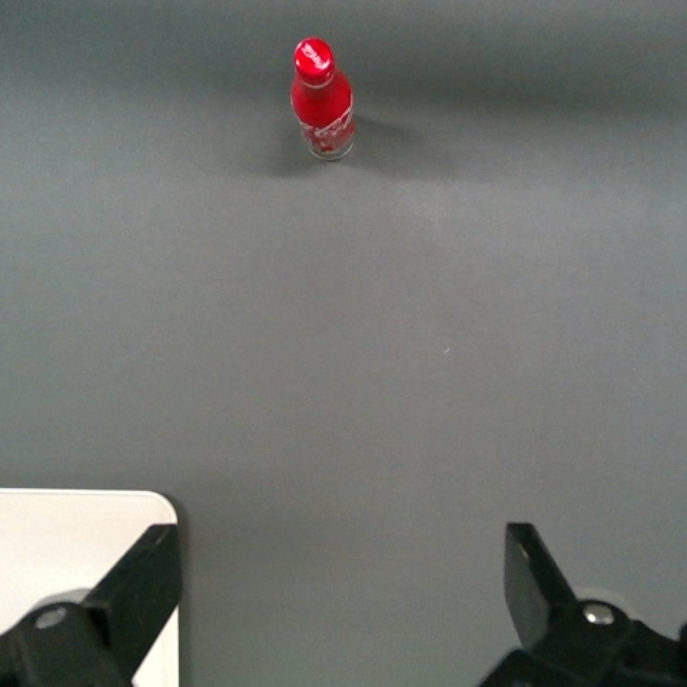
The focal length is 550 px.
Quick check: fingertips to the bottle, along the approach axis, how far, in inches?

11.9 inches

how to center the jaws on the bottle? left or right, up or down, how much
In inches, please.

1.2 inches left, 8.4 inches up

